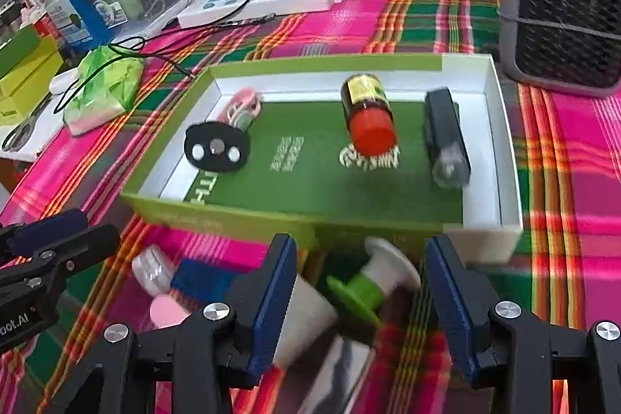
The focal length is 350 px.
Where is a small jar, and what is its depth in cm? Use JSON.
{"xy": [154, 266], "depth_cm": 16.3}
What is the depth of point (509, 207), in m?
0.170
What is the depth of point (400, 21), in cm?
37.5
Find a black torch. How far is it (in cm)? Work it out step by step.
Position in the image: (446, 133)
Endpoints: (425, 144), (462, 136)
Size in the image = √((462 − 425)² + (144 − 136)²) = 38 px
True size ≈ 2.2 cm
Depth = focal length × true size ÷ size in the image = 350 × 2.2 ÷ 38 = 20.3 cm
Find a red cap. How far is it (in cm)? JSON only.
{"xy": [369, 113], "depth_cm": 21.6}
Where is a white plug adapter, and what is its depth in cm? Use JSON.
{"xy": [304, 320], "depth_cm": 14.3}
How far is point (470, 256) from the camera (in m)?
0.166
